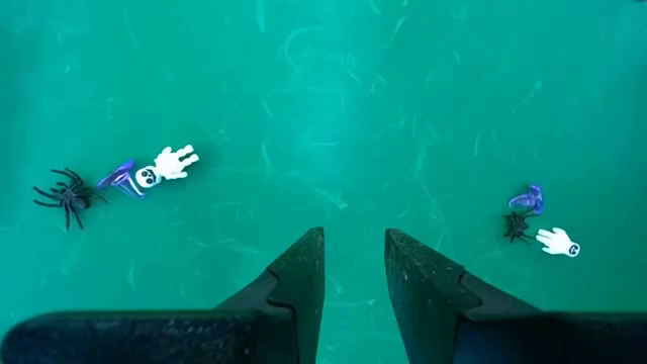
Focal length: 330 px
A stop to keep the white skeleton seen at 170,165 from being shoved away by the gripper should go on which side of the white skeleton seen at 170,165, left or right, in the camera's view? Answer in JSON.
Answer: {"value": "left"}
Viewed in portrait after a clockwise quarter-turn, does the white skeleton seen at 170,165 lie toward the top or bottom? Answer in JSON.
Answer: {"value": "top"}
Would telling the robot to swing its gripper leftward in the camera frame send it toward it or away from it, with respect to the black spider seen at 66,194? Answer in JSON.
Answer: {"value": "toward it"}
